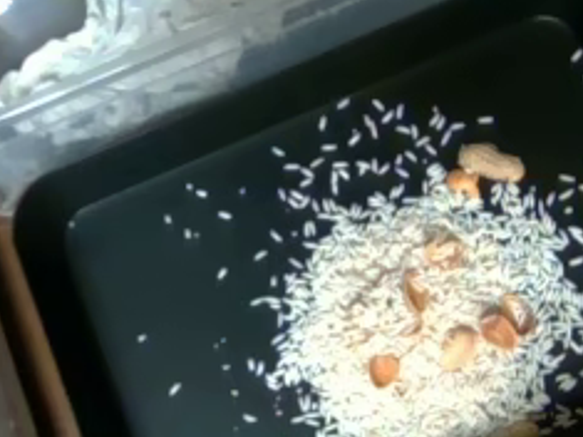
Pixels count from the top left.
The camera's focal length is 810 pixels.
How far is the surface at (504, 108) from where the picture was taken in cm?
36.9 centimeters
Find the depth of the surface at (3, 90). [cm]
36.5 centimeters
Looking at this photo, what's the depth of the surface at (524, 182) in cm?
36.3 centimeters
Please report the distance between the lens and the surface at (316, 184). [cm]
36.7 centimeters
From this vantage point, how far off is the surface at (80, 60) in cm?
36.1 centimeters
